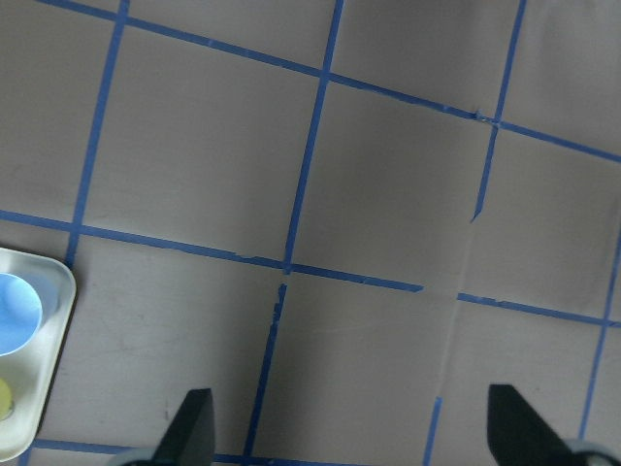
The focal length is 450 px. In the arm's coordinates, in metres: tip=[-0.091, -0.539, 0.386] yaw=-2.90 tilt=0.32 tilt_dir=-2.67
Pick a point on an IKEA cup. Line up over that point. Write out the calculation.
IKEA cup: at (20, 303)
Spot straight below the gripper: (223, 272)
Error right in the image ≈ -0.207 m
Error up in the image ≈ -0.020 m
Image right, in the arm's axes = (cos(yaw), sin(yaw)) = (cos(-2.90), sin(-2.90)) = (-0.971, -0.239)
Image up, in the arm's axes = (-sin(yaw), cos(yaw)) = (0.239, -0.971)
Move = error right · image right + error up · image up = -0.207 · (-0.971, -0.239) + (-0.020) · (0.239, -0.971) = (0.196, 0.069) m
Target = tip + move = (-0.091, -0.539) + (0.196, 0.069) = (0.105, -0.470) m
Distance to move = √(0.196² + 0.069²) = 0.208 m
Lined up to begin with (within 0.02 m)? 0.208 ≥ 0.02, so no
